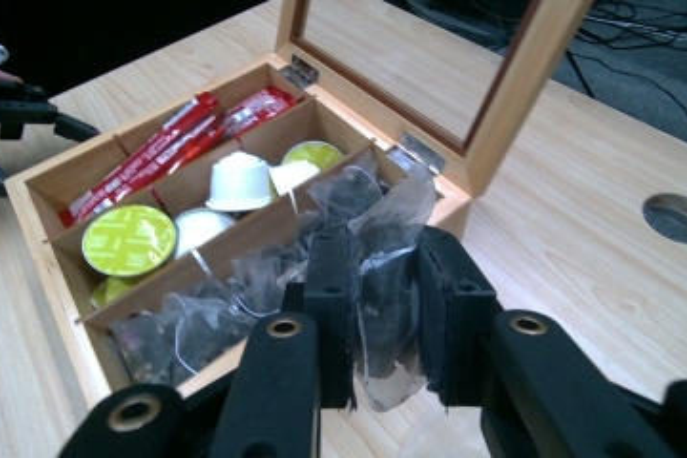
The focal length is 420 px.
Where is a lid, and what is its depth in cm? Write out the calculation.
Position in the image: (130, 235)
Edge pixels: (83, 240), (174, 240)
Span in the image = 174 - 83 = 91 px
Real span ≈ 5.3 cm
Depth = focal length * real span / span in the image = 420 * 5.3 / 91 = 24.5 cm
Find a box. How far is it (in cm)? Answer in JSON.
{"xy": [376, 94], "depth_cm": 29.2}
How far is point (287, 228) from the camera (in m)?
0.278
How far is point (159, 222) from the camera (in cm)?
26.8
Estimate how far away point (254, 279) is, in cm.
24.3
